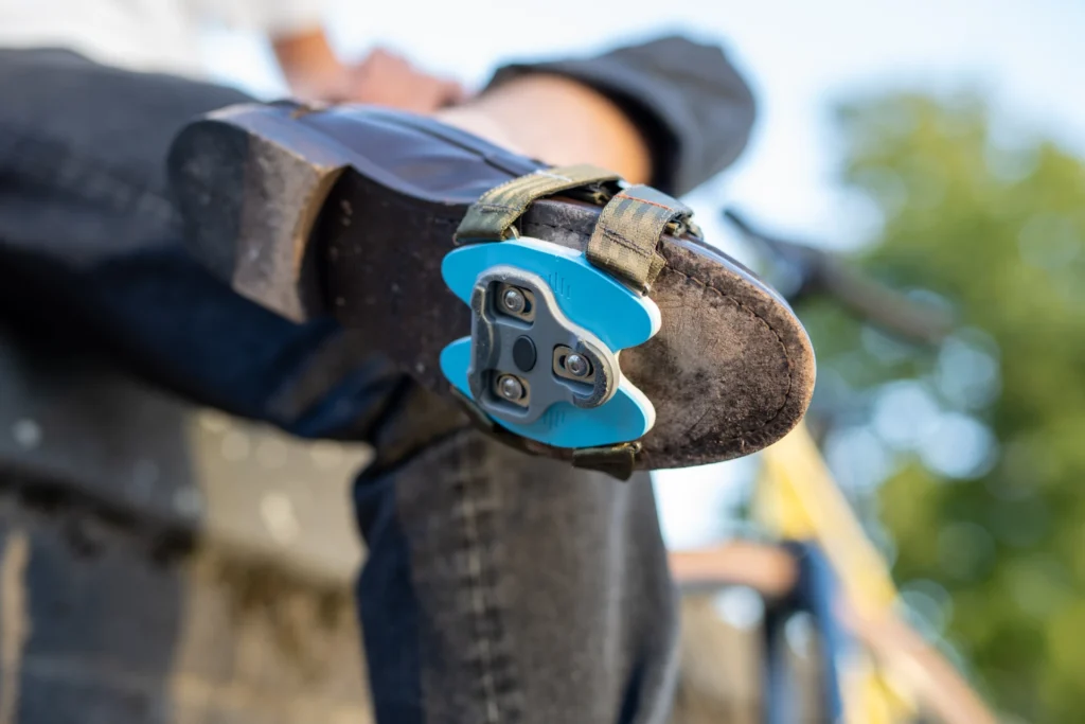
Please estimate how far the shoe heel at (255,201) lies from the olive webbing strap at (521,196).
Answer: My estimate is 130mm.
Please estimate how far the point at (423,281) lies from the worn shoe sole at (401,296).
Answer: My estimate is 15mm.
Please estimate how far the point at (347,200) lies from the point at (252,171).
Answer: My estimate is 42mm.
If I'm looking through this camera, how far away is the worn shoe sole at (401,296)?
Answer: The worn shoe sole at (401,296) sits about 594mm away.
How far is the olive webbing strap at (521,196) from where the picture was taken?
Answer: 535mm.
